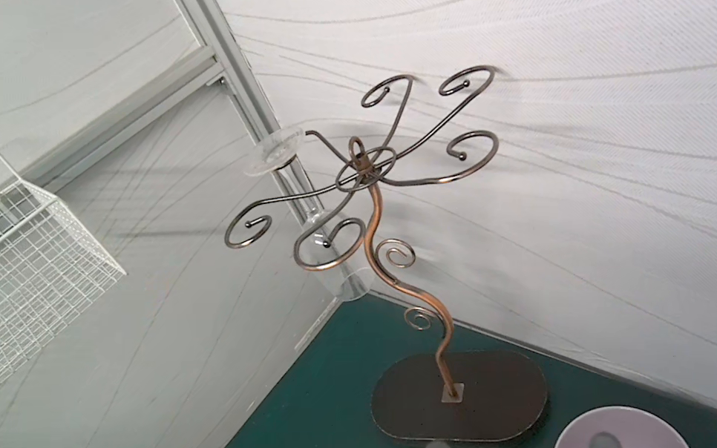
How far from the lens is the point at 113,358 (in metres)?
0.618

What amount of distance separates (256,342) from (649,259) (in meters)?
0.538

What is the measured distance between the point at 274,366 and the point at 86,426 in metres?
0.273

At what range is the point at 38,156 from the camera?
555mm

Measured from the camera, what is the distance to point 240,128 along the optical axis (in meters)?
0.703

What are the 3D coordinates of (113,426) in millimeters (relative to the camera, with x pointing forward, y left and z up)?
(623, 314, -245)

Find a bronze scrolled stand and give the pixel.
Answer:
(371, 171)

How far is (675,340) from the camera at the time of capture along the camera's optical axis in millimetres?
483

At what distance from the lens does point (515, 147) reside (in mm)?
470

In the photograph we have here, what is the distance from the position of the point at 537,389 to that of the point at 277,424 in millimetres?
359

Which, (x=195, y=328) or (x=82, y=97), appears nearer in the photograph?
(x=82, y=97)

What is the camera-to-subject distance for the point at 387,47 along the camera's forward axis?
0.499m

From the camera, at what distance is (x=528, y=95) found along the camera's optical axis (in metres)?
0.431

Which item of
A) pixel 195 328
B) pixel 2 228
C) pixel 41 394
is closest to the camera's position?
pixel 2 228

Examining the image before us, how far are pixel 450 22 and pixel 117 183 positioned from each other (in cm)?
41.2

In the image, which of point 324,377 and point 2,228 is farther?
point 324,377

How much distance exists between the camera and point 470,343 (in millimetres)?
669

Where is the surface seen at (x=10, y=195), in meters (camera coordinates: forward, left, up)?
(0.522, 0.350, 0.023)
